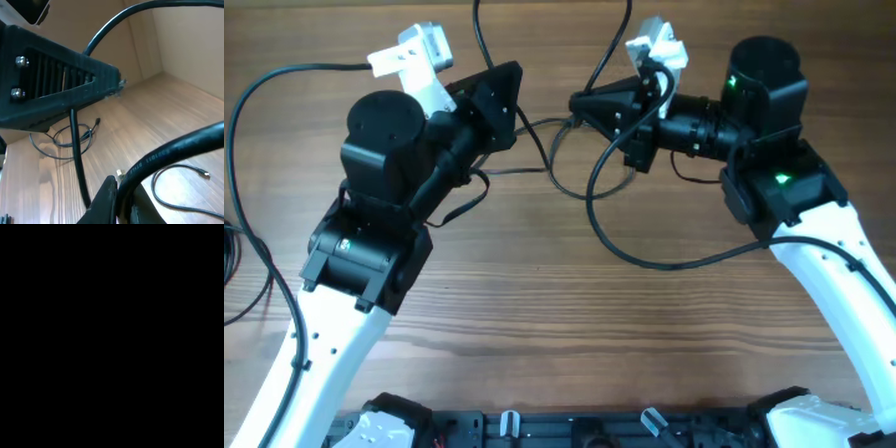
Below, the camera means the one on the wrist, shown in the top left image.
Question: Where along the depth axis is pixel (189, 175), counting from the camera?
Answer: around 0.480 m

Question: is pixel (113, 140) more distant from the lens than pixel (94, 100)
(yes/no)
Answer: yes

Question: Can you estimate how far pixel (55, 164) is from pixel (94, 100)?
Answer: around 0.606 m

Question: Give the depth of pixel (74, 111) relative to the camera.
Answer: around 0.137 m

